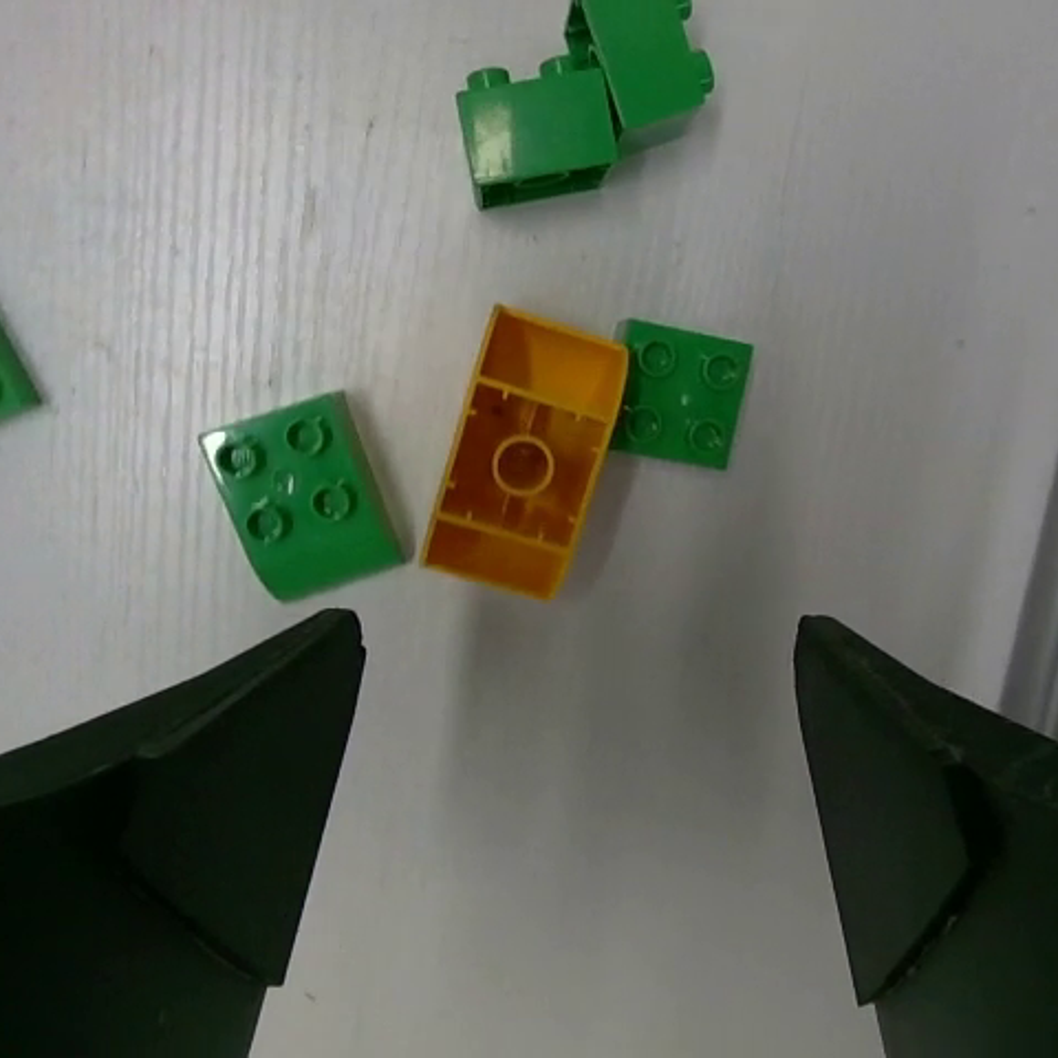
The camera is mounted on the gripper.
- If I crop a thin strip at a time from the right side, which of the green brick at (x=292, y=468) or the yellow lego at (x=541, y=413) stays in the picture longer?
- the green brick
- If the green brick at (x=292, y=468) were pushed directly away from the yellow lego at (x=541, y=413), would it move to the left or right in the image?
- left
